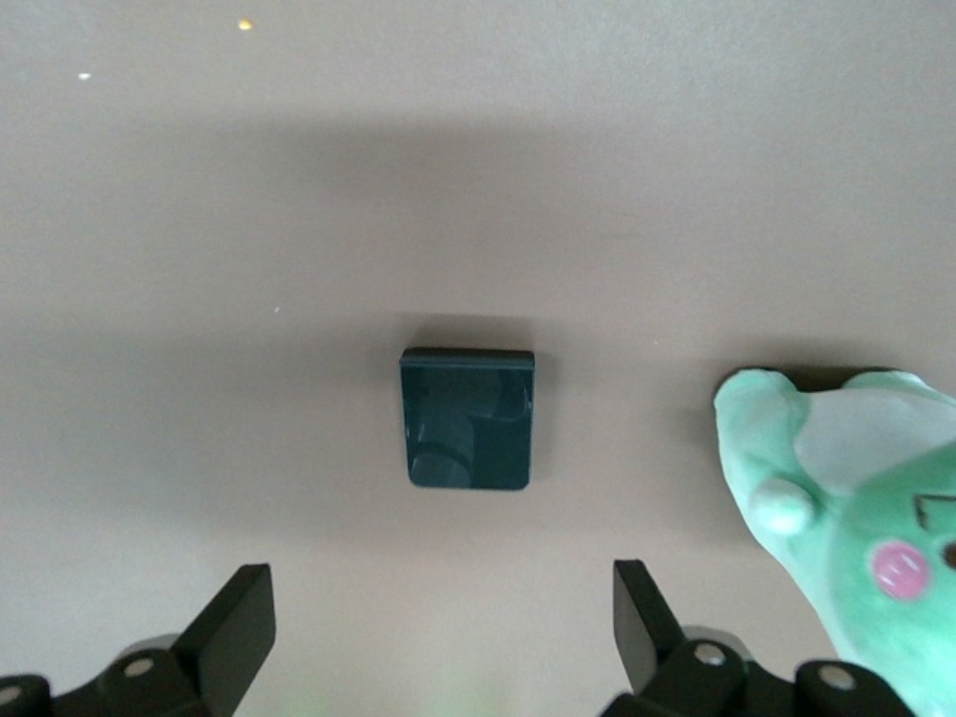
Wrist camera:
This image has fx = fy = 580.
Sweeping the black phone away from the green plush toy means moving it which way in the image, left or right? left
Suppose the black phone were placed in the green plush toy's spot. Would it appear smaller in the camera image than it does now? no
If the gripper traveled in a straight line from the camera to each object, which trip would be shorter, the black phone or the green plush toy? the green plush toy
With sorted(objs, key=lambda o: o.x), would the green plush toy appear after or before a detection at the image's centre column? after
